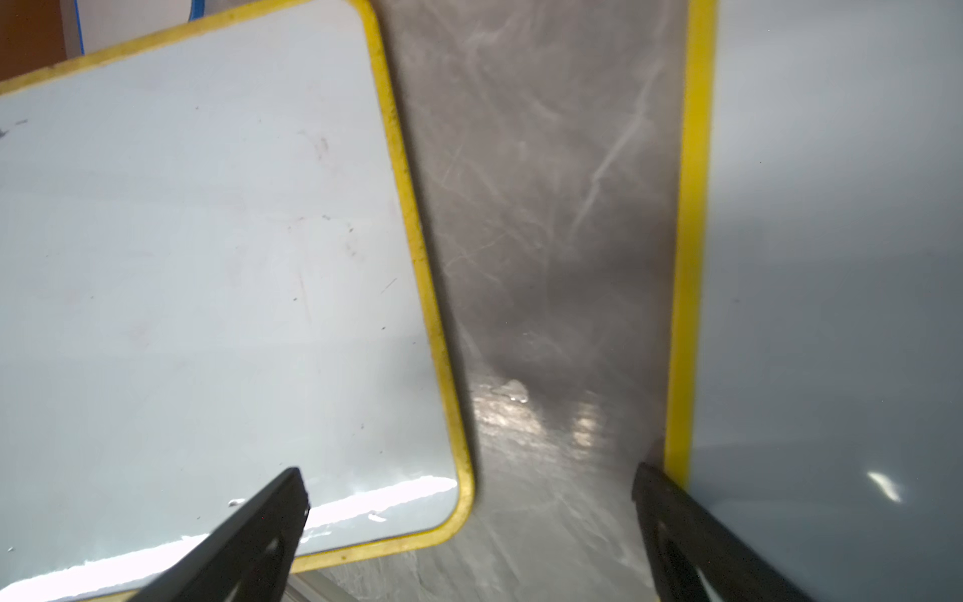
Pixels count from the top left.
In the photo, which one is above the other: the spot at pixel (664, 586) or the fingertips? the fingertips
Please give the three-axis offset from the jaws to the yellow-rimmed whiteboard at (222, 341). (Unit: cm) left by 11.2, up by 0.4 and forward by 6.2
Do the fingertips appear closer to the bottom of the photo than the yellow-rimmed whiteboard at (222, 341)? yes
